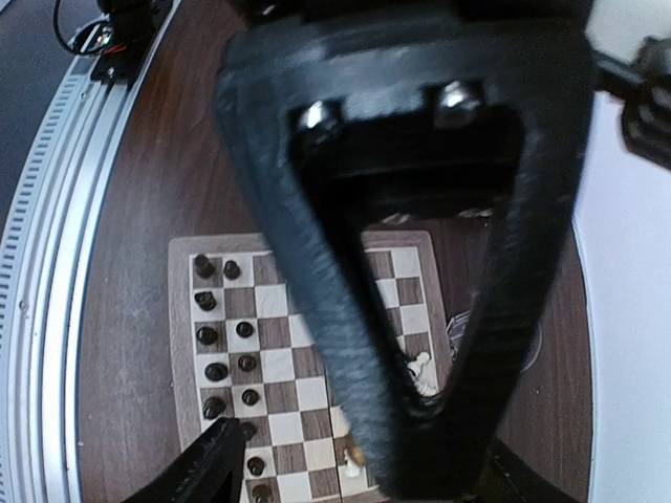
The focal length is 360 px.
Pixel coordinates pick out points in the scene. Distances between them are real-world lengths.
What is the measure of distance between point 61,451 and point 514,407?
1.747ft

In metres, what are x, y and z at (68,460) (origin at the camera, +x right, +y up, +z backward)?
(-0.274, -0.214, -0.240)

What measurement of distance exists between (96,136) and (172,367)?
290 mm

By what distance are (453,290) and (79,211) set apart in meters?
0.450

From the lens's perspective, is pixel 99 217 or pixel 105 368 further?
pixel 99 217

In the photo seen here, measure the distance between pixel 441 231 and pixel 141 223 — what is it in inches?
14.09

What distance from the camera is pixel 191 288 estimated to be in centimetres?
31.3

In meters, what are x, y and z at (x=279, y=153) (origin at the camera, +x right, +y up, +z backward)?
(-0.009, 0.014, -0.051)

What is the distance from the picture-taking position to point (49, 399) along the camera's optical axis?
253 mm

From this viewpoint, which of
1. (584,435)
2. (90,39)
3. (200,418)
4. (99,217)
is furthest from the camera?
(584,435)

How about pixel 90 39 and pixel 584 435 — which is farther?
pixel 584 435

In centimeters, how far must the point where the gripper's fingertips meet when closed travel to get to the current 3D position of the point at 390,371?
5.5

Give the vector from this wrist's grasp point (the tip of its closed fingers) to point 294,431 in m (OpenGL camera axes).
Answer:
(-0.045, -0.114, -0.206)

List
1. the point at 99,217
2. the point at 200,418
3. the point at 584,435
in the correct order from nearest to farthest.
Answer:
the point at 200,418 < the point at 99,217 < the point at 584,435

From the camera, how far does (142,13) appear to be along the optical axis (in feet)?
1.168

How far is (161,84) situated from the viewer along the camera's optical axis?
15.56 inches

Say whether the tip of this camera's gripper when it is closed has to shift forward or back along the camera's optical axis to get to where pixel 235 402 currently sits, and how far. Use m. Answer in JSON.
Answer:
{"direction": "forward", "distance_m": 0.200}

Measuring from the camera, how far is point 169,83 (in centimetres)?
39.9

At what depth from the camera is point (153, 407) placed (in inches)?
11.37

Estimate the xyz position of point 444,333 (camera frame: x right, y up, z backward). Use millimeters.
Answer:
(113, -94, -374)

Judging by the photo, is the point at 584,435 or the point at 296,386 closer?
the point at 296,386

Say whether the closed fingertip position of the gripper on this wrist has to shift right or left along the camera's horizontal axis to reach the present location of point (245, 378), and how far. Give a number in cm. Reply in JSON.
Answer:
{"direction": "left", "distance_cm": 8.8}

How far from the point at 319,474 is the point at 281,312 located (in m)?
0.162

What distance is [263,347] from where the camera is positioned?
31.6 cm

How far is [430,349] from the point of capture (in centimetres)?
36.3

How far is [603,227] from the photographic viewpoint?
1.635 feet
